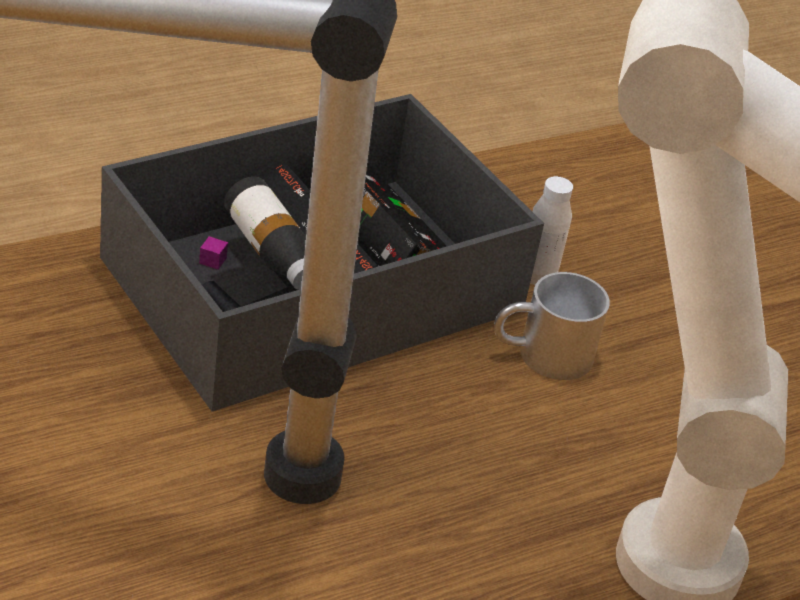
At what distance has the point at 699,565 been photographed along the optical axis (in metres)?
1.475

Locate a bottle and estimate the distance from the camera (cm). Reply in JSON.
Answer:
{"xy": [553, 227], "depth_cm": 176.9}

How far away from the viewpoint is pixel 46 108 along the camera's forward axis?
10.534 ft

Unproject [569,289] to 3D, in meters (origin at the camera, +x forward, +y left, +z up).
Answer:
(1.724, -0.178, 0.011)

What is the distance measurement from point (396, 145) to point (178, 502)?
568 mm

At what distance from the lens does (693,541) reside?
1.455 m

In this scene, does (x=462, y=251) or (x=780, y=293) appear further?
(x=780, y=293)

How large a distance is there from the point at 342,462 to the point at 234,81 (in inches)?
77.28

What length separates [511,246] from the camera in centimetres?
170.1

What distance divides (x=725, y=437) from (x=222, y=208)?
67.9 centimetres

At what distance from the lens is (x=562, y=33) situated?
3702 millimetres

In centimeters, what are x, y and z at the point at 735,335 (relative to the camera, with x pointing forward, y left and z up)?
(131.0, -26.8, -2.8)

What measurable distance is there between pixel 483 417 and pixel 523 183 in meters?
0.418

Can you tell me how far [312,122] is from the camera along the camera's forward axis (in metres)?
1.797

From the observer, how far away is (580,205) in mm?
1949

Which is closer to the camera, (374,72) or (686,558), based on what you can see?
(374,72)

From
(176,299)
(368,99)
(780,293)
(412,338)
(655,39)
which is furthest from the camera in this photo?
(780,293)

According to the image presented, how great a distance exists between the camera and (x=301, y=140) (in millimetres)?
1804

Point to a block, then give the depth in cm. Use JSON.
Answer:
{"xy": [213, 253], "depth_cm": 175.2}
